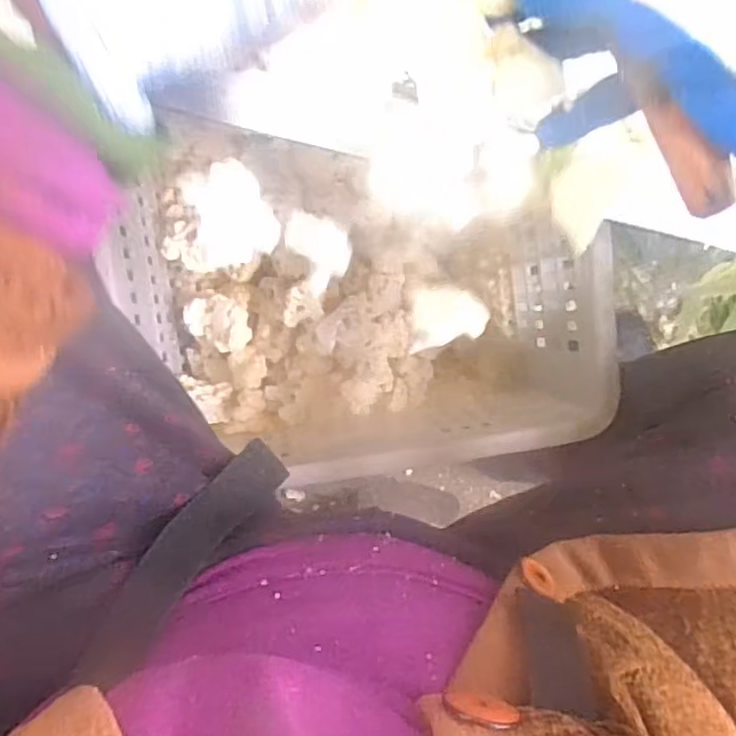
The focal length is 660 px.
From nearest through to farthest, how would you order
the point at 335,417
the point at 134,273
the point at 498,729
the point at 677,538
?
the point at 498,729
the point at 677,538
the point at 134,273
the point at 335,417

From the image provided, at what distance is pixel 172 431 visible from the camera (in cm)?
35.8

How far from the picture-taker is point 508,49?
280 millimetres

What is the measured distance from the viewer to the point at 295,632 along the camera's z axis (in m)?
0.280

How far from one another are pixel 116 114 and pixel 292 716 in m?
0.189

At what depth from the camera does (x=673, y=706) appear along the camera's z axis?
0.333 m

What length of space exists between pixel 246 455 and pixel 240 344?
201 mm

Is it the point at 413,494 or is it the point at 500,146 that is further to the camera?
the point at 413,494

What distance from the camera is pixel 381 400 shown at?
0.601 m

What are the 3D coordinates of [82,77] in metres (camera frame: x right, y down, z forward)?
(-0.082, -0.083, 0.189)

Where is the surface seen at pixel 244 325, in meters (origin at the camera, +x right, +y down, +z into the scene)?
(-0.108, -0.037, 0.574)

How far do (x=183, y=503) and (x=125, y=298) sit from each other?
174 millimetres

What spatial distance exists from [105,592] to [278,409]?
28.7cm

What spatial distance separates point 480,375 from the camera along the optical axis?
620 mm

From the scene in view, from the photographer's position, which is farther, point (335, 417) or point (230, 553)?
point (335, 417)

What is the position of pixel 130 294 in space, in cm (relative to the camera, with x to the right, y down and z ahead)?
(-17.0, -5.3, 47.4)

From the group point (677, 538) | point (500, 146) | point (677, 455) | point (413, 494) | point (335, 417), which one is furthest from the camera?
point (413, 494)

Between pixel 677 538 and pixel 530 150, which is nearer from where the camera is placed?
pixel 530 150

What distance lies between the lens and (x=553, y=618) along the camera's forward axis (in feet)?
0.976

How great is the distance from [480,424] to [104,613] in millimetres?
304

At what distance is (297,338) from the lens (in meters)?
0.584

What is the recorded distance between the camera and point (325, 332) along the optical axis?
55.1cm

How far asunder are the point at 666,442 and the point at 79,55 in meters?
0.359
